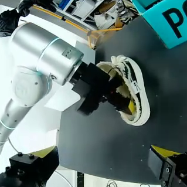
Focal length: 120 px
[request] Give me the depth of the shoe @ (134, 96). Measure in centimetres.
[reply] Around 30.7 centimetres.
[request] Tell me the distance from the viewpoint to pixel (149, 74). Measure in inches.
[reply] Around 14.1 inches.
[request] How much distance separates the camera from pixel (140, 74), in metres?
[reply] Around 0.375 metres.
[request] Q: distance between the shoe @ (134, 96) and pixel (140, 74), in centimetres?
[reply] Around 10.7 centimetres.
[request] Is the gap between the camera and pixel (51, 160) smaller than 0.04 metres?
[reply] No.
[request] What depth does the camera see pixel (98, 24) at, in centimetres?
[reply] Around 232.3 centimetres.
